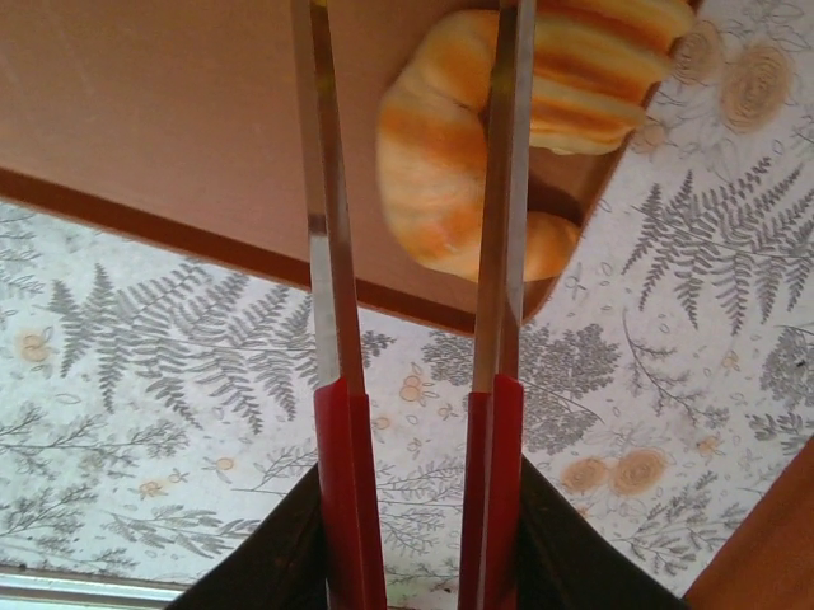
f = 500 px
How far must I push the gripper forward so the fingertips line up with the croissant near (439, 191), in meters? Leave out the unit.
0.117
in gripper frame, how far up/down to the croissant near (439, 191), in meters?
0.027 up
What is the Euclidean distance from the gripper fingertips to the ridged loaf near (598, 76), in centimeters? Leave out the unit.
16.1
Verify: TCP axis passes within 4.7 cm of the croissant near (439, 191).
Yep
